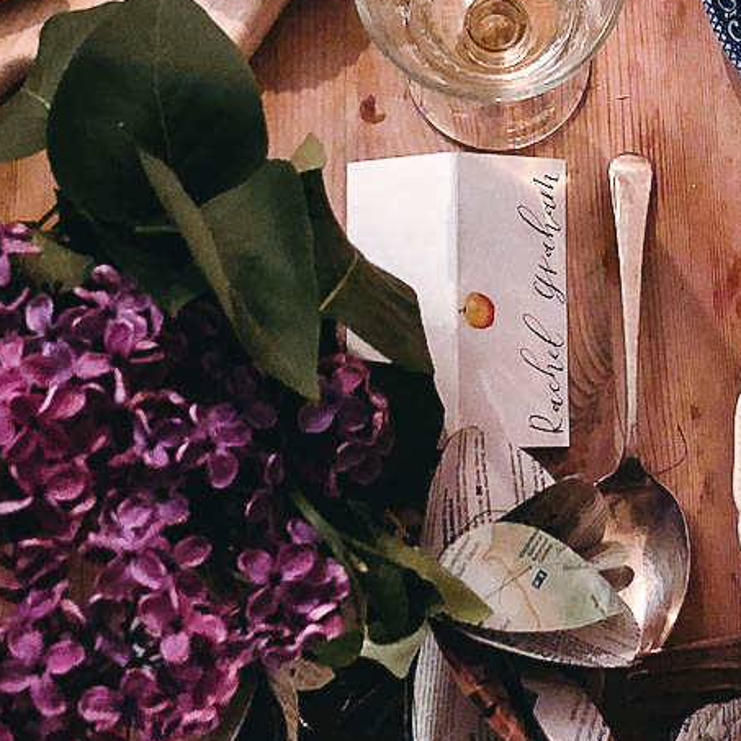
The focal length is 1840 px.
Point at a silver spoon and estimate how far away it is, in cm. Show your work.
Location: (630, 481)
Opposite edges: (627, 154), (651, 648)
Apparent size = √((651 − 627)² + (648 − 154)²) = 495 px
Actual size ≈ 16.9 cm
Depth = focal length × actual size / apparent size = 1840 × 16.9 / 495 = 62.8 cm
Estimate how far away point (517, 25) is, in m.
0.653
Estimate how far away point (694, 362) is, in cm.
64.8
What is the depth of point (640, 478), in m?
0.630
